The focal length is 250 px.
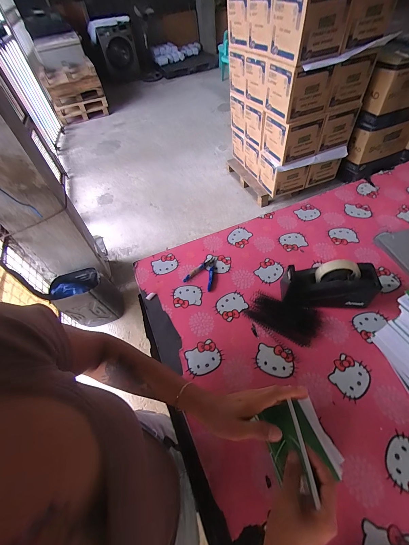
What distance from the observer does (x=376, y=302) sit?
2.082ft

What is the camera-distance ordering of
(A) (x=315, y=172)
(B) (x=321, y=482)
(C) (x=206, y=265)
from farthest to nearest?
(A) (x=315, y=172), (C) (x=206, y=265), (B) (x=321, y=482)

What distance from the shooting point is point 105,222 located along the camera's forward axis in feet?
8.456

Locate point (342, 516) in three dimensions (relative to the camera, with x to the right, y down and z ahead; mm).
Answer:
(227, 400, 404)

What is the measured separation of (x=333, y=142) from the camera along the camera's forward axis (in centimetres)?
206.5

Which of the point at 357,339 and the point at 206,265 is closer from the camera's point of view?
the point at 357,339

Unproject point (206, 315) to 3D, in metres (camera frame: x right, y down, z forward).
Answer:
(0.005, 0.115, 0.659)

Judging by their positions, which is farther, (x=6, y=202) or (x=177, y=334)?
(x=6, y=202)

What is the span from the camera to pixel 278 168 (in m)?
2.005

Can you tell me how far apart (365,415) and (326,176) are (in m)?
2.373

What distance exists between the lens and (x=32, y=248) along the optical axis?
1445 millimetres

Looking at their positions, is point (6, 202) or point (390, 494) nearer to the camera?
point (390, 494)

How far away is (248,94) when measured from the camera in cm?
210.9

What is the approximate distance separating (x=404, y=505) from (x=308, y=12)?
211.1 centimetres

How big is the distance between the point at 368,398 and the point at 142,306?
57.1 centimetres

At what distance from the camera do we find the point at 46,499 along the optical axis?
7.25 inches

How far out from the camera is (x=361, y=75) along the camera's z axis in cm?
177.7

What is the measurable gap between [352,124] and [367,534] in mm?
2516

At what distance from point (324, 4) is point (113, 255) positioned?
2164mm

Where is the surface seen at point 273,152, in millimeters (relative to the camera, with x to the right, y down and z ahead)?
(586, -1012, 2081)

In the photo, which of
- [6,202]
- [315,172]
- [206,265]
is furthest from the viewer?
[315,172]

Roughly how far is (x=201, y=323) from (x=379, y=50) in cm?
238.2

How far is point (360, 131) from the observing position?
6.980 feet
